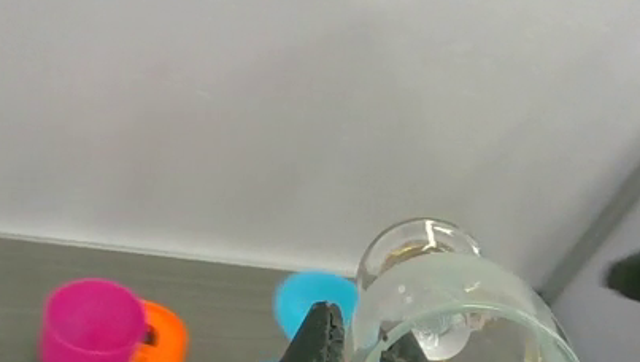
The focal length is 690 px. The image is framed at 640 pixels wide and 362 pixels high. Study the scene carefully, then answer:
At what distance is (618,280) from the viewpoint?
33.0cm

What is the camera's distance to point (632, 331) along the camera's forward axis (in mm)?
1045

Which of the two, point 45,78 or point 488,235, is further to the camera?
point 488,235

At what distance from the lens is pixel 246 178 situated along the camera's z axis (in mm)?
912

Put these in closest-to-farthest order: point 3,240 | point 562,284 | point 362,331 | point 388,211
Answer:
point 362,331
point 3,240
point 388,211
point 562,284

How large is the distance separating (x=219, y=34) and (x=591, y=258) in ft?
2.47

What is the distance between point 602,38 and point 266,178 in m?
0.49

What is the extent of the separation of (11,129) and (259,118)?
0.27 metres

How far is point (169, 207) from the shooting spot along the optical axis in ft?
2.98

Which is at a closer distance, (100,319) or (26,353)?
(100,319)

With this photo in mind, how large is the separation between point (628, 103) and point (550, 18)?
22.7cm

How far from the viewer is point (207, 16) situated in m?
0.77

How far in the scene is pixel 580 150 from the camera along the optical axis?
1031 mm

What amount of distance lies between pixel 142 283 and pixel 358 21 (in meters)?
0.41

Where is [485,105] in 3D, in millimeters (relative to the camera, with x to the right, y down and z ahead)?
(226, -102, 934)

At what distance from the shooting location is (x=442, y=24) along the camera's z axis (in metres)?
0.84

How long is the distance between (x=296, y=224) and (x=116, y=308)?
0.39 m

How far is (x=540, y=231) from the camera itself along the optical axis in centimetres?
112.6

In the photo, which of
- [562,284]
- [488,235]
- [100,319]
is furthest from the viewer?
[562,284]

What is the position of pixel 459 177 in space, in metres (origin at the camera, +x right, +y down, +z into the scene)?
(0.207, -0.005, 1.004)

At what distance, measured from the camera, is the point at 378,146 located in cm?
93.4

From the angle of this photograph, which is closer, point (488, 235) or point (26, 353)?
point (26, 353)

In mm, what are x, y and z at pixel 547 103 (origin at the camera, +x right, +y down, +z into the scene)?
(321, -109, 958)
